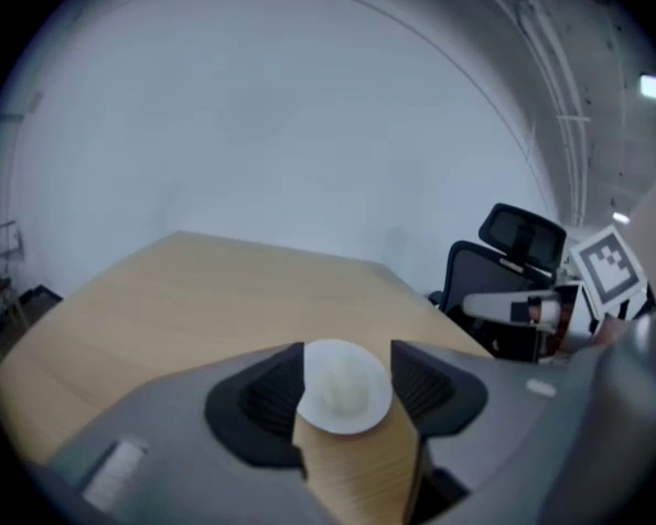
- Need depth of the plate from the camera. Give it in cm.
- The plate sits about 20.5 cm away.
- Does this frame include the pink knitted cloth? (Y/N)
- N
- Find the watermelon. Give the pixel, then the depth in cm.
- I can't spot any watermelon.
